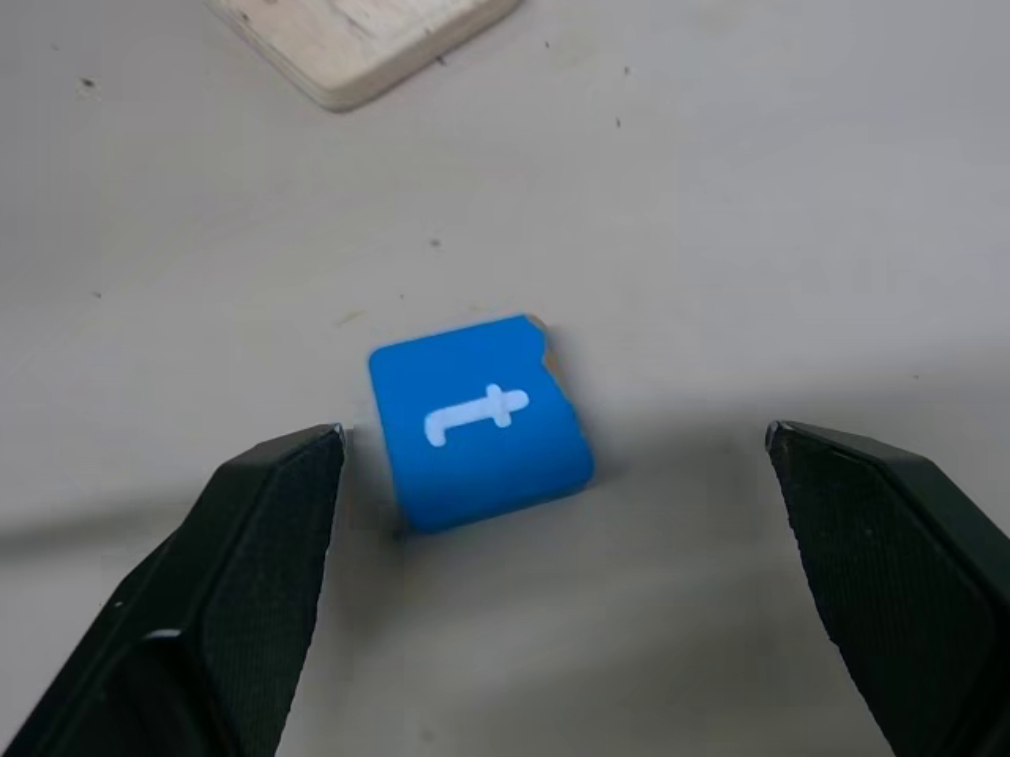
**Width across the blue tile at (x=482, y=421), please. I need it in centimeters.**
2.9 centimeters.

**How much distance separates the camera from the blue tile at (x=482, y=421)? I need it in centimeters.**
9.6 centimeters.

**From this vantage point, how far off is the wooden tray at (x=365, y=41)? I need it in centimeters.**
13.3 centimeters.

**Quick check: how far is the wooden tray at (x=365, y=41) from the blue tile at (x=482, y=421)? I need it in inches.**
3.6 inches.

